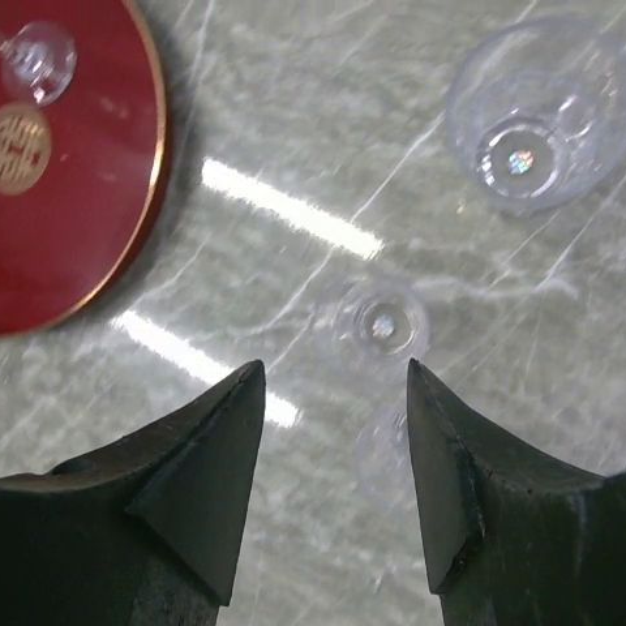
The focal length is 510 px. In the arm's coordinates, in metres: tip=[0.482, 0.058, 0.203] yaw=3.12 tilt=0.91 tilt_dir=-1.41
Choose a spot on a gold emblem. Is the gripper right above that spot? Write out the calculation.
Gold emblem: pixel (16, 140)
Going straight down, the gripper lands at: (415, 342)
Offset right in the picture ≈ -0.314 m
Offset up in the picture ≈ 0.158 m
Picture right, in the arm's axes = (cos(yaw), sin(yaw)) = (cos(3.12), sin(3.12)) = (-1.000, 0.022)
Picture up, in the arm's axes = (-sin(yaw), cos(yaw)) = (-0.022, -1.000)
Move = offset right * picture right + offset up * picture up = -0.314 * (-1.000, 0.022) + 0.158 * (-0.022, -1.000) = (0.311, -0.165) m
Target = tip + move = (0.482, 0.058) + (0.311, -0.165) = (0.793, -0.107) m
Distance to move = sqrt(0.311^2 + (-0.165)^2) = 0.352 m
Lined up (within 0.02 m)? 0.352 >= 0.02, so no
